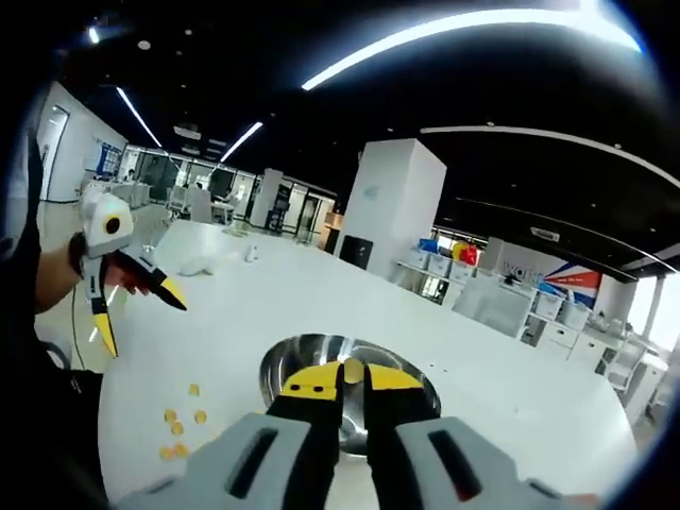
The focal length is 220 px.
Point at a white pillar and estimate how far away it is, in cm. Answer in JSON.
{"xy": [395, 196], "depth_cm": 295.0}
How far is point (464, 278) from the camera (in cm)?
214.2
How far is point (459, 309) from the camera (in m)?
1.197
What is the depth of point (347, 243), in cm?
313.3
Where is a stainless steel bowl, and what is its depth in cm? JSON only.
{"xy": [295, 353], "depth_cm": 25.6}
